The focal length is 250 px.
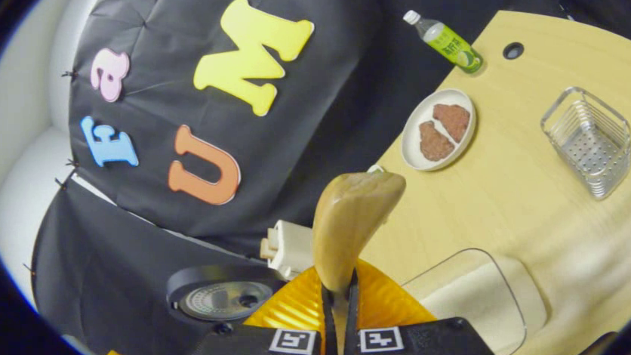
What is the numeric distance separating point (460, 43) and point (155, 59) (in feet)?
3.020

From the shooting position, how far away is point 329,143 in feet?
2.592

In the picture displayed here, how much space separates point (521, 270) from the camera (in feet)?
0.671

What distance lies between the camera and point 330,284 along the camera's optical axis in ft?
0.369

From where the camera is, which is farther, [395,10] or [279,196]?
[279,196]

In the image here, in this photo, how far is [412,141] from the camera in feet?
1.794

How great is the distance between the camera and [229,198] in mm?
900

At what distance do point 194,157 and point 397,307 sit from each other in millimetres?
894

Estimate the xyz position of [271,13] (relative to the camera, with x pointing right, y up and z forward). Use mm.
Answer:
(-146, 550, 561)

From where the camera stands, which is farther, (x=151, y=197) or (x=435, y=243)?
(x=151, y=197)

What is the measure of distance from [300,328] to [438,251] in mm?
384

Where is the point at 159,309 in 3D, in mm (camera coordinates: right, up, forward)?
(-896, -848, 958)

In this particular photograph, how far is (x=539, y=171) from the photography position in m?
0.241

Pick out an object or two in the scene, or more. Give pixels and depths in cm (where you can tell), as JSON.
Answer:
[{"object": "green bottle", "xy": [449, 43], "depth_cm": 35.8}, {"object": "clear rice container", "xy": [481, 297]}, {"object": "wooden spoon", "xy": [352, 214], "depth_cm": 9.3}, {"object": "metal wire chopstick holder", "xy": [589, 138]}, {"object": "cooker lid", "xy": [221, 298], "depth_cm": 40.0}, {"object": "wooden table", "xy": [530, 206], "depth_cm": 24.0}]

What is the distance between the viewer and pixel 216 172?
85.2cm

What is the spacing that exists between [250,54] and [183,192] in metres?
0.637

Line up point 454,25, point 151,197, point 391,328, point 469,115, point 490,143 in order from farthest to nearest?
point 151,197 → point 454,25 → point 469,115 → point 490,143 → point 391,328

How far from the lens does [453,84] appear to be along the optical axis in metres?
0.493
